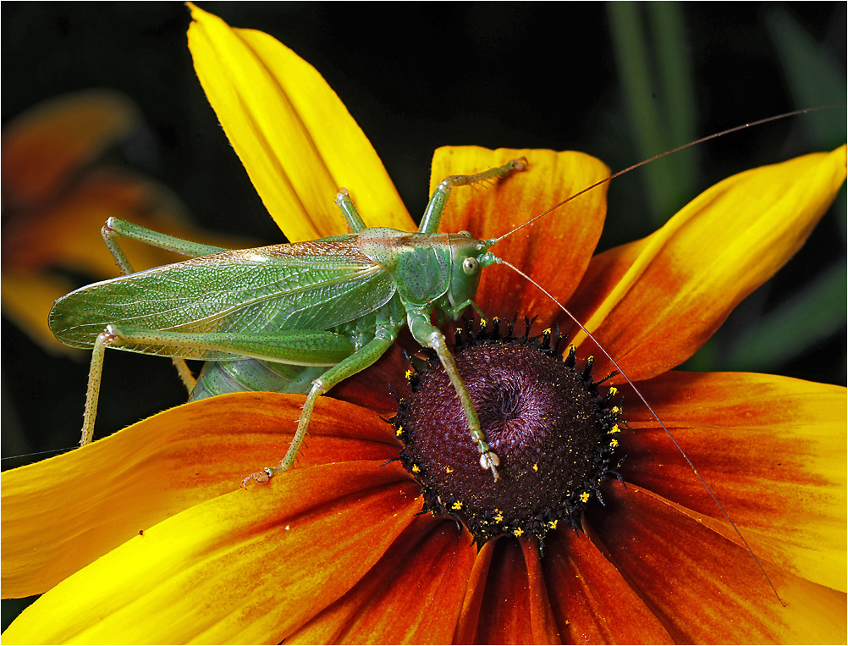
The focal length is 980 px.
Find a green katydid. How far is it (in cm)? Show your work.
Position in the image: (287, 308)
Edges: (56, 335), (497, 261)
Span in pixels = √((497 - 56)² + (335 - 261)²) = 447 px
Physical span ≈ 3.7 cm
Depth = focal length · physical span / span in pixels = 980 · 3.7 / 447 = 8.1 cm
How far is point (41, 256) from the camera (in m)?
0.09
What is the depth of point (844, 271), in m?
0.08
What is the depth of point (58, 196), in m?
0.09
